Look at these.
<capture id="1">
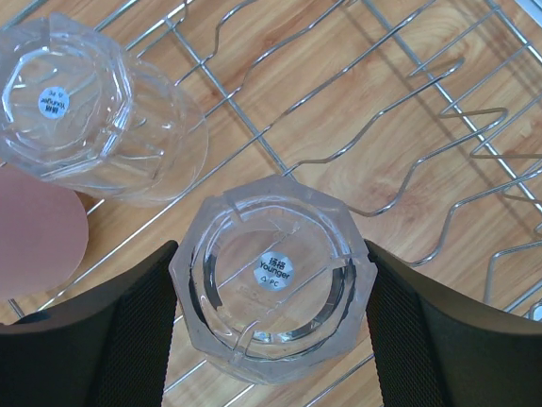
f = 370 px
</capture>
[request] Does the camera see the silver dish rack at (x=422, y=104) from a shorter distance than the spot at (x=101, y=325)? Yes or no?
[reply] No
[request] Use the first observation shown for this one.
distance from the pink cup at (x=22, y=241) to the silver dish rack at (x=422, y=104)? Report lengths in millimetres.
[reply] 256
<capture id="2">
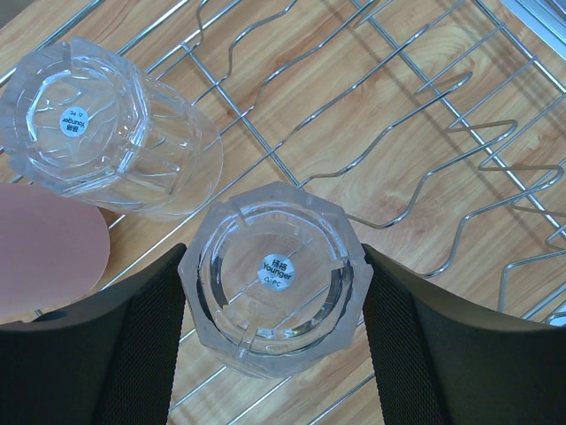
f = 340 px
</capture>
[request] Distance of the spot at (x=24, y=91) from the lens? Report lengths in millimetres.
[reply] 144
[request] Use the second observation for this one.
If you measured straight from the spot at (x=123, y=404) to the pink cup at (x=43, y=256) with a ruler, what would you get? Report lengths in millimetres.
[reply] 128
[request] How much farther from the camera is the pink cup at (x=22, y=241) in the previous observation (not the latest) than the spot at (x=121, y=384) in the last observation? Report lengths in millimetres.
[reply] 100
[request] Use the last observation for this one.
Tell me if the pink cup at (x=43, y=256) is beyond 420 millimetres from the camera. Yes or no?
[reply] No
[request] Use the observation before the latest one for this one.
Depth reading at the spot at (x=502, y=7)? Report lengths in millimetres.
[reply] 252
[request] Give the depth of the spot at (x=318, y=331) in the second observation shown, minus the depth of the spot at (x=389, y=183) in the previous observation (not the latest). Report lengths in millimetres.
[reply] -138
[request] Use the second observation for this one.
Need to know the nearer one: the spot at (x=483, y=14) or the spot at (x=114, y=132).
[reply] spot at (x=114, y=132)
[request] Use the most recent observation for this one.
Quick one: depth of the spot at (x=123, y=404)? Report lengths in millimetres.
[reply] 83
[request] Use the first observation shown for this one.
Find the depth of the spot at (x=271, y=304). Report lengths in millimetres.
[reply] 122
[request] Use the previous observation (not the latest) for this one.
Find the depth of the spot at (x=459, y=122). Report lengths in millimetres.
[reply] 249
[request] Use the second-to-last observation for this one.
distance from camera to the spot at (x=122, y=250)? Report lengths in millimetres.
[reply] 257
